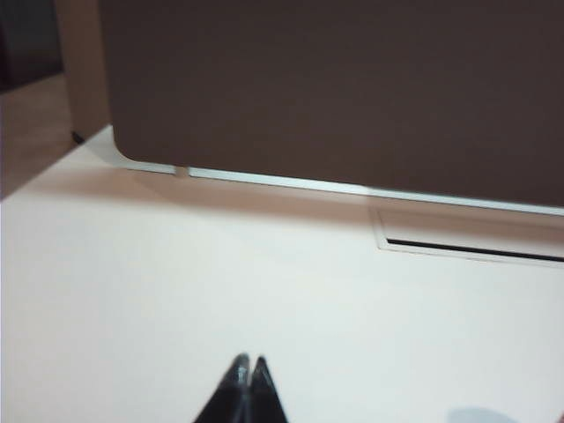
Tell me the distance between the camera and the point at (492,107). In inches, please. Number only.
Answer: 21.3
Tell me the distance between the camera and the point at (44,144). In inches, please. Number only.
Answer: 94.5
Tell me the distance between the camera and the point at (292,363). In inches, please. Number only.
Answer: 13.7
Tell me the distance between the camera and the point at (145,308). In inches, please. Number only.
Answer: 15.3
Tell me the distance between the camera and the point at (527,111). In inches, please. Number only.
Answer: 21.3
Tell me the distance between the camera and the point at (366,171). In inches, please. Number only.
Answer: 24.1
